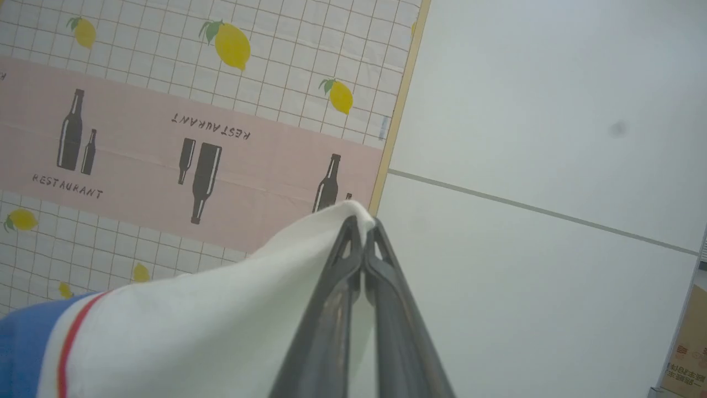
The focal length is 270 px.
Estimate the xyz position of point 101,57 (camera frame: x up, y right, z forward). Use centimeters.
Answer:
(29.0, -51.6, 54.0)

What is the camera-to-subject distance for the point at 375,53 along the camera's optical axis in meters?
0.553

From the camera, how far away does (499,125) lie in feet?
2.426

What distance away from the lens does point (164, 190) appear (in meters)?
0.563

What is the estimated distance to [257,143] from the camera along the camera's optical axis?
56.0 cm

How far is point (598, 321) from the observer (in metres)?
0.793

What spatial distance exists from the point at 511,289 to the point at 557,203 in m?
0.282

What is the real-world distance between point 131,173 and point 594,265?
122.8 cm

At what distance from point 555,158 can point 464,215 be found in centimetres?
30.3

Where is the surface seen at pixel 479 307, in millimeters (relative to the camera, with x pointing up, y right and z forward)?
(-319, 371, 782)

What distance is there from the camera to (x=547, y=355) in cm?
79.4

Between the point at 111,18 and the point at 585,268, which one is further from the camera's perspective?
the point at 585,268

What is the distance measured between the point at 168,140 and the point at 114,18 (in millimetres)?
276

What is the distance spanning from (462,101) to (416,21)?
10.42 inches

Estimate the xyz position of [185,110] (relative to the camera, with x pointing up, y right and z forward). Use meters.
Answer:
(0.179, -0.340, 0.552)

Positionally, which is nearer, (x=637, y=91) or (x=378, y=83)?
(x=378, y=83)

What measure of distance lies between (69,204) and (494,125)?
1033 mm

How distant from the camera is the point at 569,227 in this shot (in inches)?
30.51

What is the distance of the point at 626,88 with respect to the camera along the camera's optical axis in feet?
2.452

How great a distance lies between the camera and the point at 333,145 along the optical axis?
564 millimetres

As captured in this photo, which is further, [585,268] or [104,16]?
[585,268]
